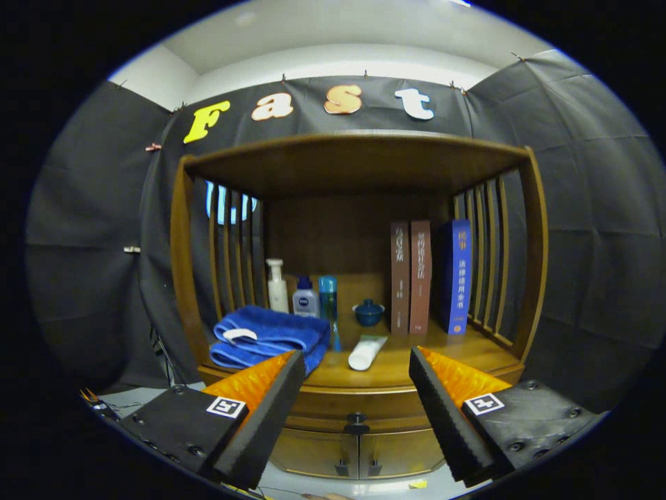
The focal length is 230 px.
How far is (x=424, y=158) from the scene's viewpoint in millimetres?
317

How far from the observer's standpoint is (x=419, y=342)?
1.278 feet

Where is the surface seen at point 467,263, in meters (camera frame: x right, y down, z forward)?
(0.263, 0.029, 0.392)

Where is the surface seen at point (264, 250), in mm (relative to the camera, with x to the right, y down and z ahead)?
(-191, 0, 614)

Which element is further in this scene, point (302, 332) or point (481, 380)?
point (302, 332)

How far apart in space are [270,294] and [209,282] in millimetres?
697

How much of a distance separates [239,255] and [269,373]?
16.74 inches

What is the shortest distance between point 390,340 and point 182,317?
0.387m

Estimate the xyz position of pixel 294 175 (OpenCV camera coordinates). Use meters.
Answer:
(-0.077, -0.166, 0.416)

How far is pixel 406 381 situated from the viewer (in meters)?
0.263

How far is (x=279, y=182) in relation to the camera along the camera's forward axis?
45.9cm

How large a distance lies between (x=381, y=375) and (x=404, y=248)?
27.4cm

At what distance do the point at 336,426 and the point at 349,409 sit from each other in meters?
0.057

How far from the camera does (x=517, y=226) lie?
0.721 metres

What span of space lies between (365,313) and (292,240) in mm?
303

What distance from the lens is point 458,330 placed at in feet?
1.303

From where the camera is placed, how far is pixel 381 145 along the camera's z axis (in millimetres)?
279

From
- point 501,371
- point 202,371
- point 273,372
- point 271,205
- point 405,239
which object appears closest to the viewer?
point 273,372

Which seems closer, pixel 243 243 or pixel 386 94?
pixel 243 243

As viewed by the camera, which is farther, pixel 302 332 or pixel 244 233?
pixel 244 233

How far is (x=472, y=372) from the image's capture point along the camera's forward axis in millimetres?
82

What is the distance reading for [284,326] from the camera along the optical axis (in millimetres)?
370

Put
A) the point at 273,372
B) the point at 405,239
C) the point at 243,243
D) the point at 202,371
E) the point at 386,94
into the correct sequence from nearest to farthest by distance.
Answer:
the point at 273,372
the point at 202,371
the point at 405,239
the point at 243,243
the point at 386,94
